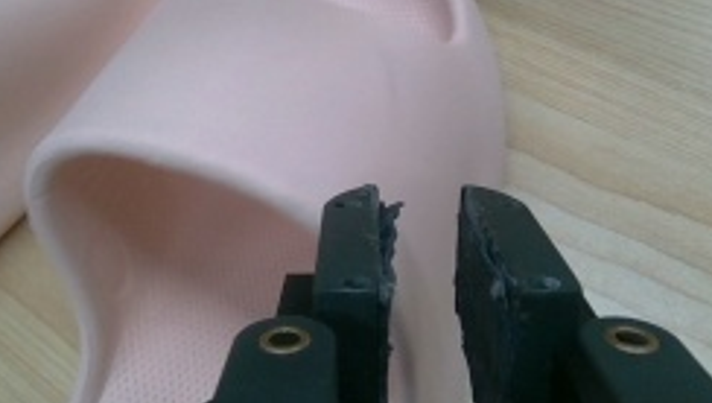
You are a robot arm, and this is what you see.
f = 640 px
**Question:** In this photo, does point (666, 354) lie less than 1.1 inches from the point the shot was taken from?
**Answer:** no

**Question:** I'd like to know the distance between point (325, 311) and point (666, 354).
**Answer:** The real-world distance between point (325, 311) and point (666, 354) is approximately 1.5 inches.

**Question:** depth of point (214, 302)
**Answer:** From the viewpoint of this photo, point (214, 302) is 7.2 inches away.

